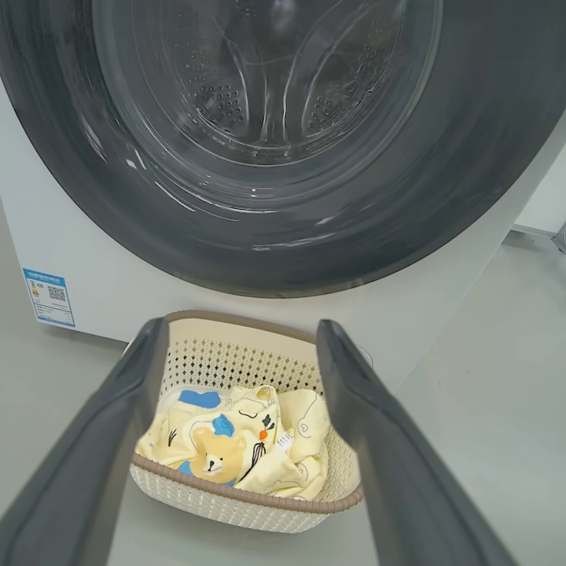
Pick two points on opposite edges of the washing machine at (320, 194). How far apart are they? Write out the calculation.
Physical size ~ 58.7 cm
Edges: (0, 194), (530, 194)
Size in pixels = 530 - 0 = 530 px
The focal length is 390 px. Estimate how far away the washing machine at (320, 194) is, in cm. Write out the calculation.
Distance from the camera = focal length * physical size / size in pixels = 390 * 58.7 / 530 = 43.2 cm
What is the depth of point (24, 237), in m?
0.517
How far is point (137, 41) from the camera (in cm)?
37.3
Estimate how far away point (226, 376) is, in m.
0.583
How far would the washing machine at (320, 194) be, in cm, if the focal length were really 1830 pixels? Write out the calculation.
Distance from the camera = focal length * physical size / size in pixels = 1830 * 58.7 / 530 = 202.7 cm
